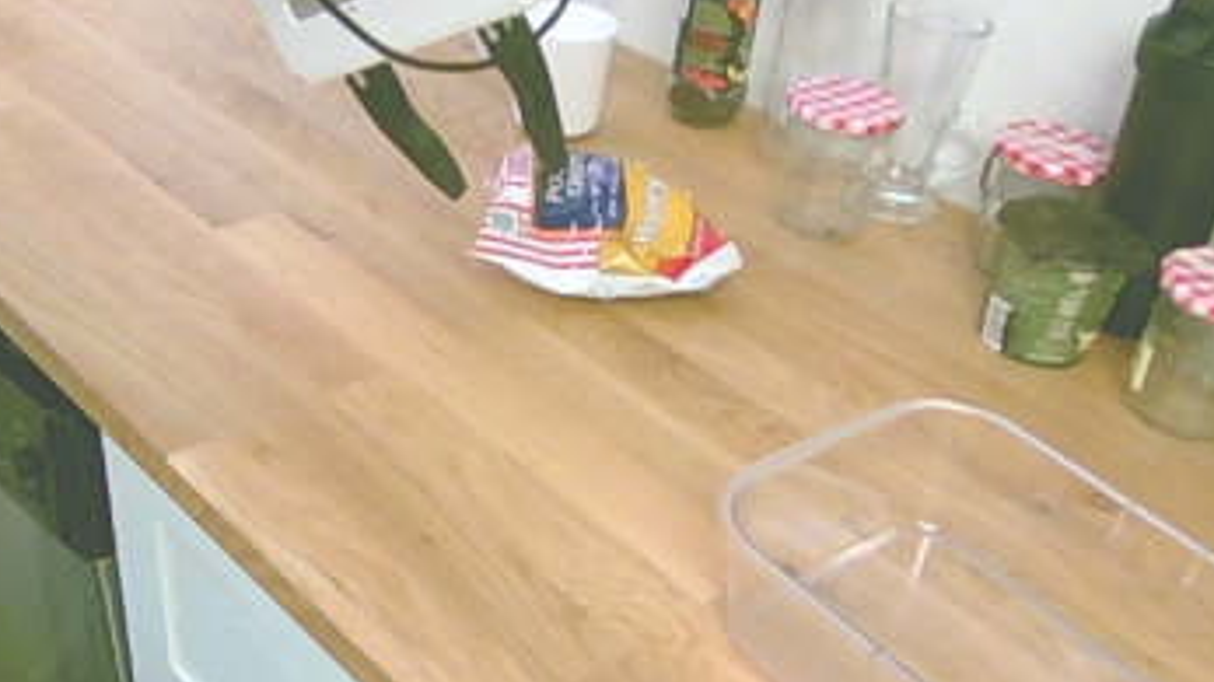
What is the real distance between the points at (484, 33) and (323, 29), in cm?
10.8
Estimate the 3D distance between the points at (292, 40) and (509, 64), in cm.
14.6
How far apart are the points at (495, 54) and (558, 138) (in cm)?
6.4
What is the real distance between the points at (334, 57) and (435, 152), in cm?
8.3
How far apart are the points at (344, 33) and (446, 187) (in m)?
0.112
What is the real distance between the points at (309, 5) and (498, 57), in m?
0.123
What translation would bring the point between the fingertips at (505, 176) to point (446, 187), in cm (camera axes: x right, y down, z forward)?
-3.8, 0.3, 1.6
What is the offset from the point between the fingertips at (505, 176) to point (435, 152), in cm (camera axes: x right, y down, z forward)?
-4.4, -1.8, 1.1
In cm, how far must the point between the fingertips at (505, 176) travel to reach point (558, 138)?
5.2
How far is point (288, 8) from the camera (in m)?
0.800
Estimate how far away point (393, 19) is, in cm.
76.4
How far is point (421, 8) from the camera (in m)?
0.749
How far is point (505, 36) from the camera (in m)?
0.745
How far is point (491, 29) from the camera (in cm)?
74.6
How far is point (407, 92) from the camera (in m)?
0.829
